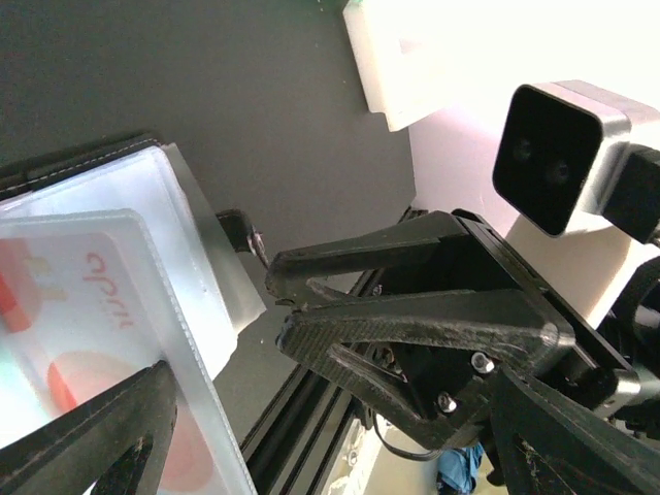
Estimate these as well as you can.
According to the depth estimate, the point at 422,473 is 586 mm from the camera.
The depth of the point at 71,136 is 131 mm.
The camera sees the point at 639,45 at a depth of 499 mm.
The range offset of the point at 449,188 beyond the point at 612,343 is 485 mm.
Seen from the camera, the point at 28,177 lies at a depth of 118 mm.
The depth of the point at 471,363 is 132 mm.
